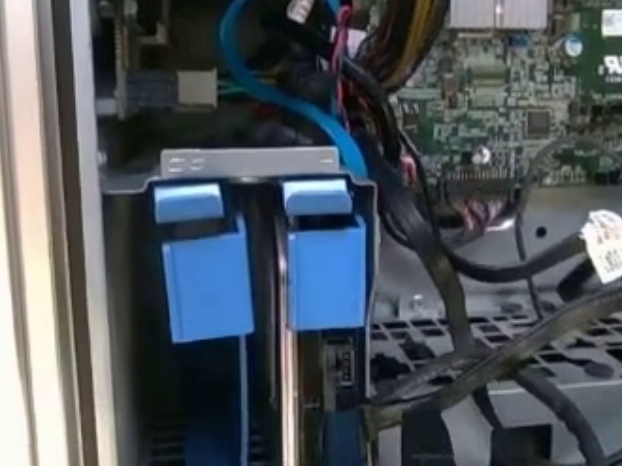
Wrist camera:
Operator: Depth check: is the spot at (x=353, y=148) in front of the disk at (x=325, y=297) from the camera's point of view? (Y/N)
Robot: N
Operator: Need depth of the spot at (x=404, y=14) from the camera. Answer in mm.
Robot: 244 mm
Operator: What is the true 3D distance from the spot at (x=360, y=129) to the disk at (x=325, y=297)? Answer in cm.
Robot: 7.9 cm
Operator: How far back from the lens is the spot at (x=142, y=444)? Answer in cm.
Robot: 27.2 cm
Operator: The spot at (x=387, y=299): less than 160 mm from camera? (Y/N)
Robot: N
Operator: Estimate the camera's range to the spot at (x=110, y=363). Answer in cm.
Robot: 17.9 cm
